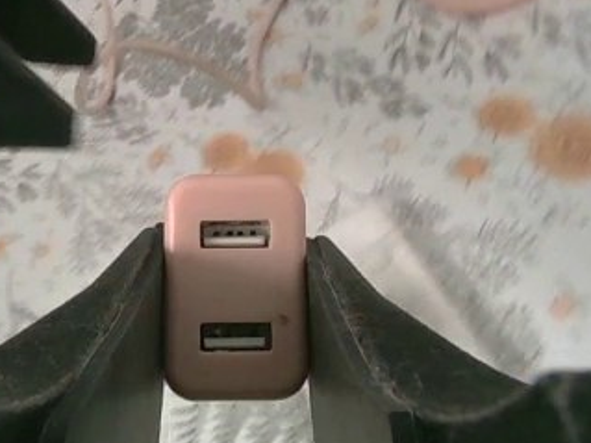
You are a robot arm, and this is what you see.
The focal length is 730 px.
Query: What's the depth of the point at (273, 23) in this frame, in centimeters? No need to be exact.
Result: Around 51 cm.
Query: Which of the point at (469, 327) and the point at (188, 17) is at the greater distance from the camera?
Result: The point at (188, 17) sits farther back.
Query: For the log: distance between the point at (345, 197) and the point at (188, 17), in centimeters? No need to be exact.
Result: 22 cm or so.
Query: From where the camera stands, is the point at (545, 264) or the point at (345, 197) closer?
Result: Looks like the point at (545, 264).
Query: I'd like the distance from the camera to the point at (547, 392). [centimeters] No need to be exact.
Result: 4 cm from the camera.
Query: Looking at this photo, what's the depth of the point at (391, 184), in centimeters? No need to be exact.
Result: I'd estimate 42 cm.
